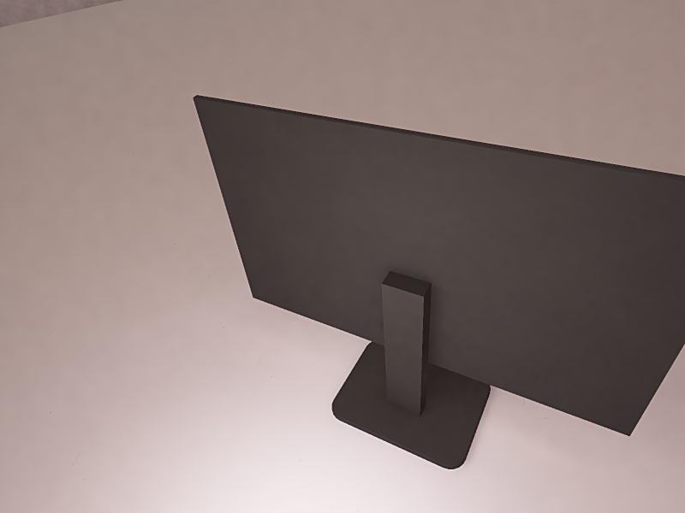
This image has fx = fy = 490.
the monitor at [457, 268] camera range (cm)	56
the point at [263, 41] rearward offset from the point at [355, 329] (cm)	148
depth to the point at [266, 26] (cm)	238
